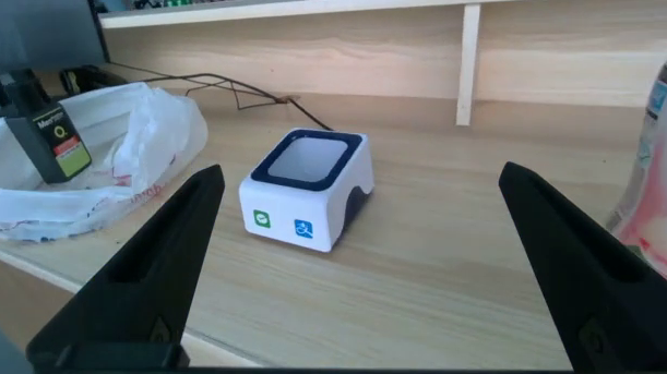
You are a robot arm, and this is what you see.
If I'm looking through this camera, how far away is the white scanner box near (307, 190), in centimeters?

about 27.7 centimeters

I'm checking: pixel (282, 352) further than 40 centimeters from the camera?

no

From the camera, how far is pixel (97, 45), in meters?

about 0.644 meters

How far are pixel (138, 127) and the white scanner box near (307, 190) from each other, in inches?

about 12.1 inches

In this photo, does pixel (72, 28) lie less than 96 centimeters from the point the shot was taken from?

yes

